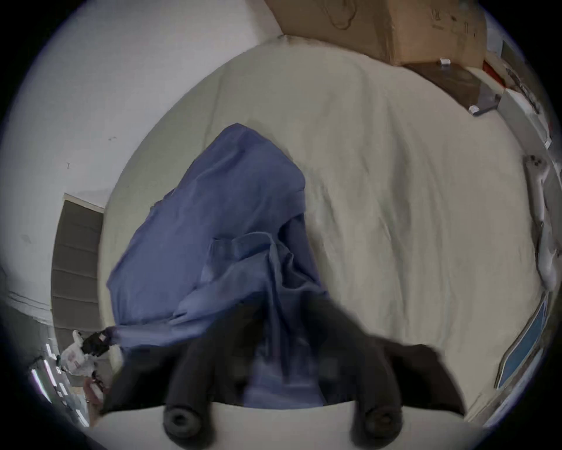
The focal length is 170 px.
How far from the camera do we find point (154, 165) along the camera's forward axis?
345 millimetres

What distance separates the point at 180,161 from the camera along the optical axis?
27.7 centimetres

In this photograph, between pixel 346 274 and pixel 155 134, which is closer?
pixel 346 274

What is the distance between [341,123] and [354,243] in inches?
5.43

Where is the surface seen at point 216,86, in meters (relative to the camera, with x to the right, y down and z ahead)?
(-0.187, -0.401, 0.348)

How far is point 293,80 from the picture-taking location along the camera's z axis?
22.1cm

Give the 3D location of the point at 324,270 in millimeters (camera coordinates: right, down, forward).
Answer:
(37, 38, 134)

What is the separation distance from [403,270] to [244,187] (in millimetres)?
179

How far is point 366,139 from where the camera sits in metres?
0.15

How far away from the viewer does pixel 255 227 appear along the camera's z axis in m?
0.16

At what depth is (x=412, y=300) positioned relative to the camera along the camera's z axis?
9.9 centimetres

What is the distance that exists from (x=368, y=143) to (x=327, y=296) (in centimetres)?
15.6

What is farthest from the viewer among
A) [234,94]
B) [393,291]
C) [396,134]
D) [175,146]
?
[175,146]

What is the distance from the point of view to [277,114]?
0.20 metres

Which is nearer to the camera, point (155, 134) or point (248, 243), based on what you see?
point (248, 243)

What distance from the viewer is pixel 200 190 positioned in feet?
0.65

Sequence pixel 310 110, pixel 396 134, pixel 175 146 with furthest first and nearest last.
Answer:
pixel 175 146
pixel 310 110
pixel 396 134

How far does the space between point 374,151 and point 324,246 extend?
0.362 feet

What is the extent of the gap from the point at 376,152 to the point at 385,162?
0.049ft

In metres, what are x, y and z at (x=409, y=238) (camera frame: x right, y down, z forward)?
(0.109, 0.012, 0.112)

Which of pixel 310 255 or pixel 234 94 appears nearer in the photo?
pixel 310 255

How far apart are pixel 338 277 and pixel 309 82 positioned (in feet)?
0.95

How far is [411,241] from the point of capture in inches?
4.38
